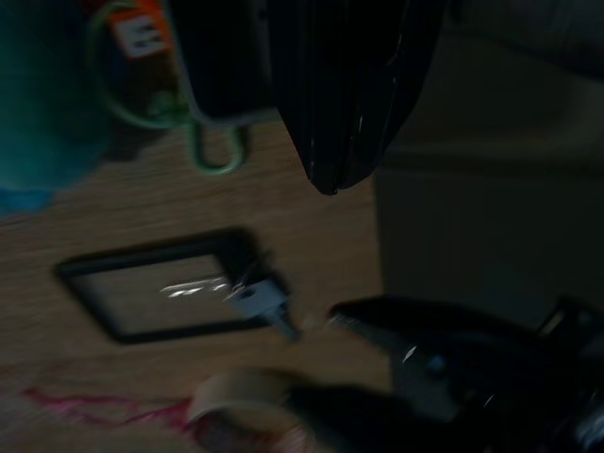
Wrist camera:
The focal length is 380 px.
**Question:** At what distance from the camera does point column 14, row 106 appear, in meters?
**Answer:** 0.108 meters

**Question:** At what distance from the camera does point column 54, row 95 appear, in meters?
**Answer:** 0.112 meters

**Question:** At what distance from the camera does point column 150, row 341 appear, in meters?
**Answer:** 0.240 meters

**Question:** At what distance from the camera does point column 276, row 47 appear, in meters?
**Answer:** 0.066 meters

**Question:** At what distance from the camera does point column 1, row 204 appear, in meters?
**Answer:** 0.138 meters

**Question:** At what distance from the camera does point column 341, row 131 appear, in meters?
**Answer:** 0.074 meters

